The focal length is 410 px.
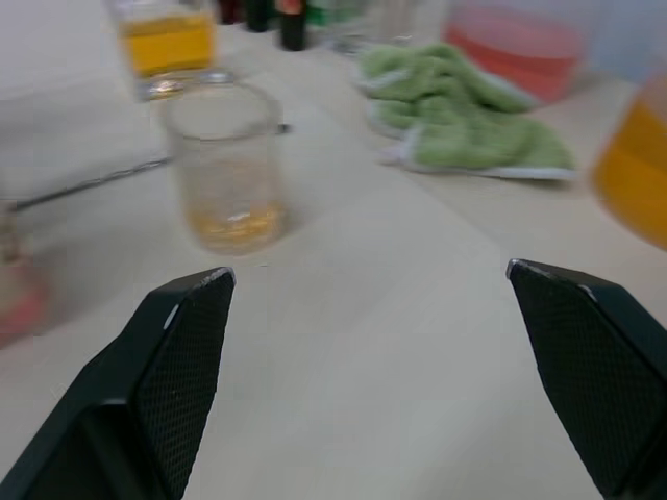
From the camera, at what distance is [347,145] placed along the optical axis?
38.3 centimetres

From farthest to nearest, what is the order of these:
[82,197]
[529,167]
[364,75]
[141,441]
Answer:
[364,75], [529,167], [82,197], [141,441]

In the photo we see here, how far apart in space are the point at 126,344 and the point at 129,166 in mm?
314

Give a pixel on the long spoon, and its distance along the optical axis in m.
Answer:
(89, 184), 0.315 m

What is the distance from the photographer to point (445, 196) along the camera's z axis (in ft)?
1.130

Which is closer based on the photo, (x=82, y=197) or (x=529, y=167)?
(x=82, y=197)

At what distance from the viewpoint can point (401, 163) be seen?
368 millimetres

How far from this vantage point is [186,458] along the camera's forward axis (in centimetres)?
6.9

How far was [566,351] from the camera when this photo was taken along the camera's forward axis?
0.076 metres

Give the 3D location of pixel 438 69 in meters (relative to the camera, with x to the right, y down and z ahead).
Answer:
(0.097, -0.165, 0.378)

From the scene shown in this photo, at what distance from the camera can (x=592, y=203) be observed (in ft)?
1.159

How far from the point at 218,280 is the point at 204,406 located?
26 mm

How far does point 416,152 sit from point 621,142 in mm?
161

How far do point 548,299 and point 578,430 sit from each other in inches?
0.97

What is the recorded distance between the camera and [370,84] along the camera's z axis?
1.392 feet

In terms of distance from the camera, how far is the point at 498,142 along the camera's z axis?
0.362 metres

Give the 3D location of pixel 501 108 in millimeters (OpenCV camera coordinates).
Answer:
(164, -134, 397)

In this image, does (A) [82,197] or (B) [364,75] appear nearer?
(A) [82,197]
